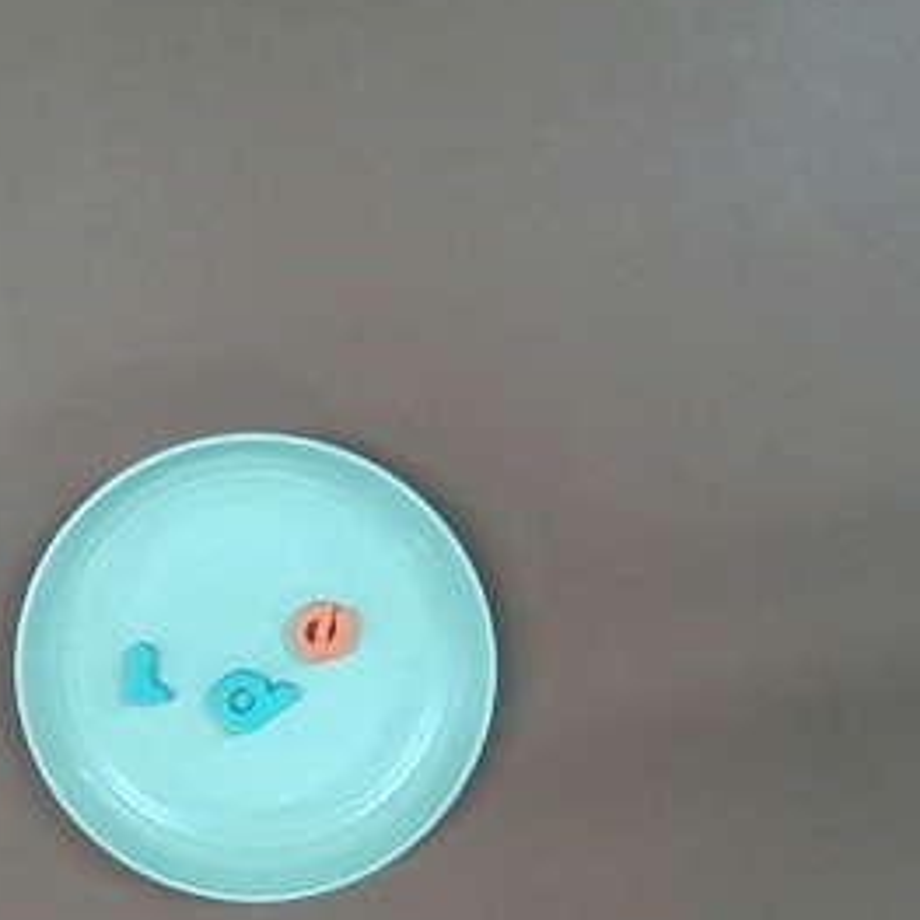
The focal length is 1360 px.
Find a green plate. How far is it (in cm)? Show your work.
Position in the image: (211, 820)
Edges: (15, 668), (498, 668)
Size in the image = 498 - 15 = 483 px
Physical size: about 20.0 cm
Depth = focal length * physical size / size in the image = 1360 * 20.0 / 483 = 56.3 cm
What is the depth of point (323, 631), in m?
0.578
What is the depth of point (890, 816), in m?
0.602
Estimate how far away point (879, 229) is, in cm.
55.3
